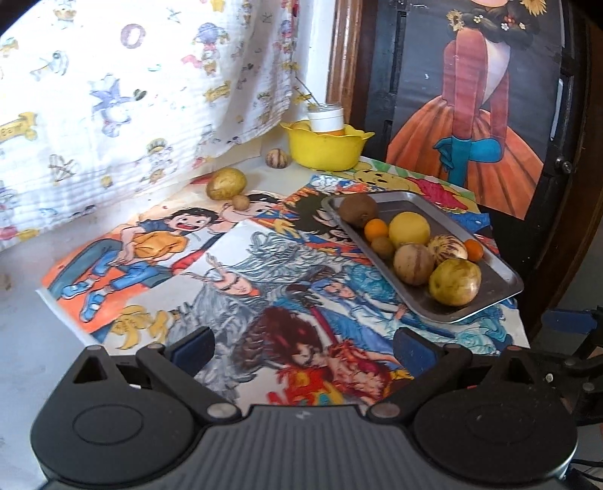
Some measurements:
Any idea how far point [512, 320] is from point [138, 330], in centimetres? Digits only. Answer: 37.5
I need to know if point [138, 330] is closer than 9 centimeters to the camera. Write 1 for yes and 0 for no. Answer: 0
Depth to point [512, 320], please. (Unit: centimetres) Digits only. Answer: 25.1
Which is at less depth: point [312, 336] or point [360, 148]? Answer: point [312, 336]
